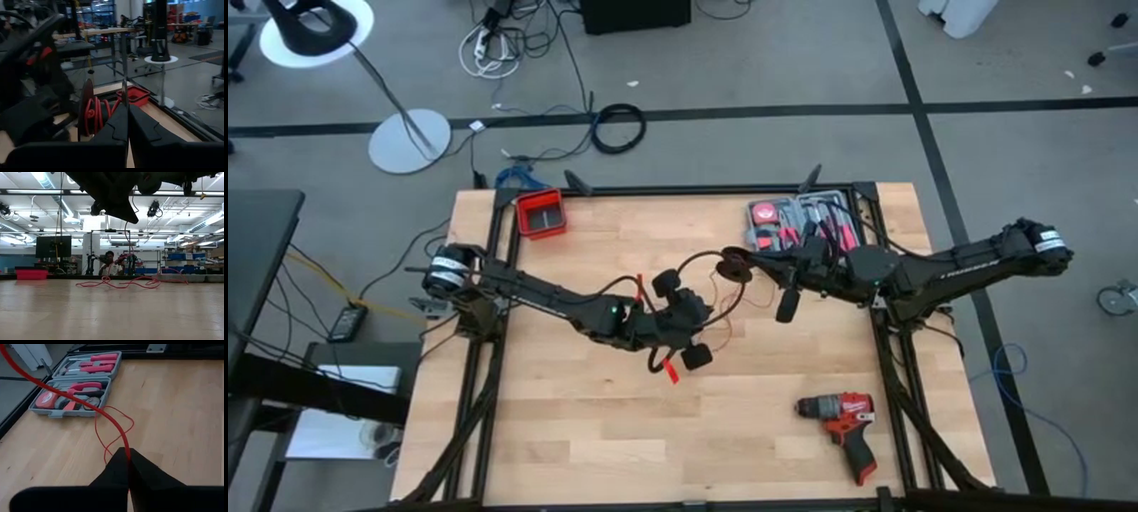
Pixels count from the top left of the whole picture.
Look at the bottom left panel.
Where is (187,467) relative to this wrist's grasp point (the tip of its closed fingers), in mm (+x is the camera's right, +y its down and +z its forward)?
(109, 43, 129)

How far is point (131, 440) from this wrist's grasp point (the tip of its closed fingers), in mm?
184

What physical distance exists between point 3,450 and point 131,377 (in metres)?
0.37

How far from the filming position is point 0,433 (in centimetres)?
38.2

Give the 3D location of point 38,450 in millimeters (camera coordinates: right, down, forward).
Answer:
(-161, 50, 331)

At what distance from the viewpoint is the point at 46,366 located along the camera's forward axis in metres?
0.50

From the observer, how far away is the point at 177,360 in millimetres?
412

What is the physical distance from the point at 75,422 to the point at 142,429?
159 mm

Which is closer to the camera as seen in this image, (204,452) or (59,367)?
(204,452)

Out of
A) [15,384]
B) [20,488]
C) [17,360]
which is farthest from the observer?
[17,360]

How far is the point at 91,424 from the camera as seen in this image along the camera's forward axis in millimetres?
341

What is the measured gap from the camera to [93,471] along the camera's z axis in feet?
0.89

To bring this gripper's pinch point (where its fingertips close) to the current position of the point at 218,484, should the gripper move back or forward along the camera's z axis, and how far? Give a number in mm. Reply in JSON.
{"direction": "forward", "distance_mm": 104}

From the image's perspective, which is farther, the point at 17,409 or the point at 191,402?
the point at 17,409

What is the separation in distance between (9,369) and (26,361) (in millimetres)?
635

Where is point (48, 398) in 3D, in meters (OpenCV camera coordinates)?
(-0.163, -0.075, 0.392)

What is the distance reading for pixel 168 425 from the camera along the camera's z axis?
29.3cm

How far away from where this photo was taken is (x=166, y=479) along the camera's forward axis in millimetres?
62

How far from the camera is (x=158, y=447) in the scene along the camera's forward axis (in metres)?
0.27

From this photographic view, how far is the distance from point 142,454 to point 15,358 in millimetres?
3408

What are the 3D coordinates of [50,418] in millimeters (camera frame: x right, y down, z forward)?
(-156, -23, 386)

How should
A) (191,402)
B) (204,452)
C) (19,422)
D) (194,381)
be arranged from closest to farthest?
(204,452) < (191,402) < (194,381) < (19,422)

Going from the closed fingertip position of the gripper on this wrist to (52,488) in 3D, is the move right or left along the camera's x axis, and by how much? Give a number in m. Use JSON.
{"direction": "left", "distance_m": 0.026}

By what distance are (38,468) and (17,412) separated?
19.9 cm

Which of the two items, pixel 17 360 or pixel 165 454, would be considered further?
pixel 17 360

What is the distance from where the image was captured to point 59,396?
40.6cm

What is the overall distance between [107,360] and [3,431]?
0.35 meters
